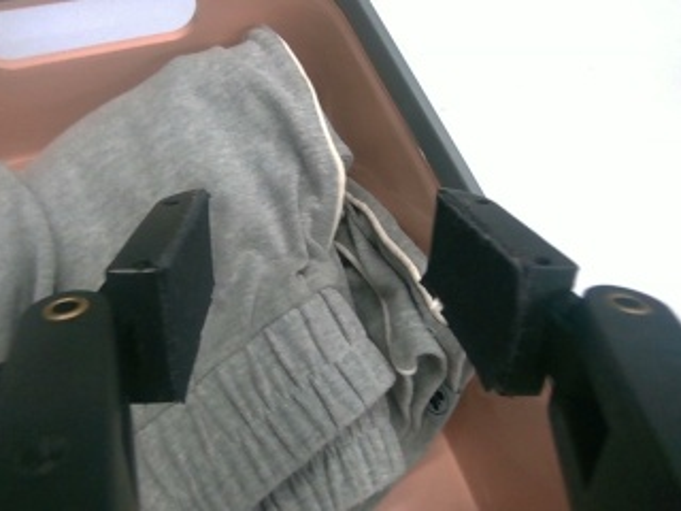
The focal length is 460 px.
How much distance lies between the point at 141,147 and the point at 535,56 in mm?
268

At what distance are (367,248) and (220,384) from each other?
78 millimetres

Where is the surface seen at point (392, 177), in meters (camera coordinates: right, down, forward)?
(0.020, -0.030, 0.182)

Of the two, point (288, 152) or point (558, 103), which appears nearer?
point (288, 152)

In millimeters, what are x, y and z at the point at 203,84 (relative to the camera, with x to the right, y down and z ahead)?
(-54, -67, 176)

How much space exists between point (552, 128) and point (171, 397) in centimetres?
28.6

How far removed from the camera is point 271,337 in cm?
15.4

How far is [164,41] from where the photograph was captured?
0.625ft

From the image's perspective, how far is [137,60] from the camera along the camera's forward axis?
0.191 meters

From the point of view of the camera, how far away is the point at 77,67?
0.180 metres

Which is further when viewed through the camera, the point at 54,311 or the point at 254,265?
the point at 254,265

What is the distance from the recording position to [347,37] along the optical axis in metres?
0.180

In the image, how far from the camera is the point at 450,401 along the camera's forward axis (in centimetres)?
16.7

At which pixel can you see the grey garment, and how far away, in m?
(198,139), 0.169 m

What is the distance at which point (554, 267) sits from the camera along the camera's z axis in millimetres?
81

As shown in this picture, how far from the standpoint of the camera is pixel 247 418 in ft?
0.470

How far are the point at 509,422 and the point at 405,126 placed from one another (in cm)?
10.8

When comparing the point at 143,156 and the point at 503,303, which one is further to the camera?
the point at 143,156
